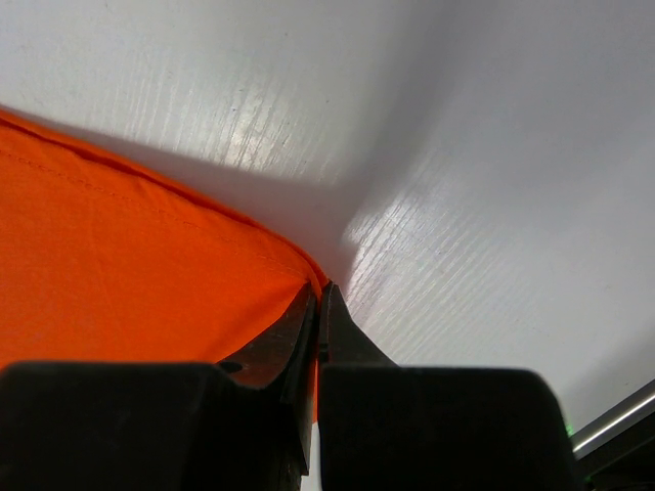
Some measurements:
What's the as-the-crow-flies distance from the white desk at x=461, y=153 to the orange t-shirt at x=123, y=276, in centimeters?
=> 15.2 cm
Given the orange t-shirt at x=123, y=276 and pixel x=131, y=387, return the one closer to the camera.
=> pixel x=131, y=387
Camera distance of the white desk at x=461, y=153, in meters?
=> 0.143 m
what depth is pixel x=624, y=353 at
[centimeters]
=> 18.9 cm
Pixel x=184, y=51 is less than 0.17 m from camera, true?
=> yep
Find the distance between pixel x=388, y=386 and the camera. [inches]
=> 1.3 in
